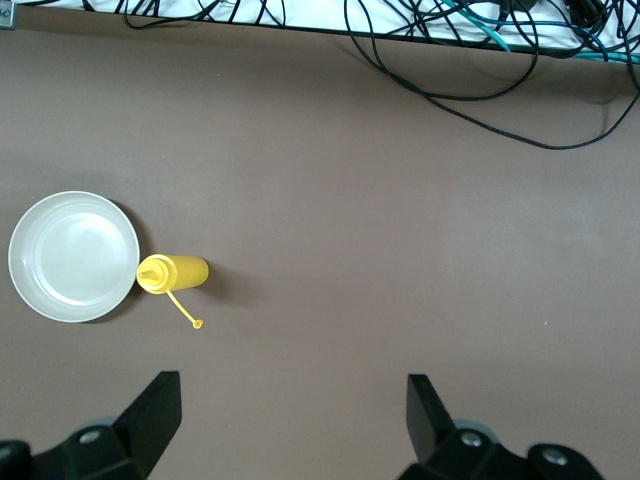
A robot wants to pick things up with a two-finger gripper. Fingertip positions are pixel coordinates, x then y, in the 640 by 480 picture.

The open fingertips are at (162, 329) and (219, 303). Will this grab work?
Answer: No

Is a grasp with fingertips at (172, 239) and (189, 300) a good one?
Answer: No

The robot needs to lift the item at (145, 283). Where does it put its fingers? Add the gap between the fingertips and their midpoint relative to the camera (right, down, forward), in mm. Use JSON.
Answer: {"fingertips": [[134, 286], [189, 254]], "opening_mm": 79, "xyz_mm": [-199, 36, 477]}

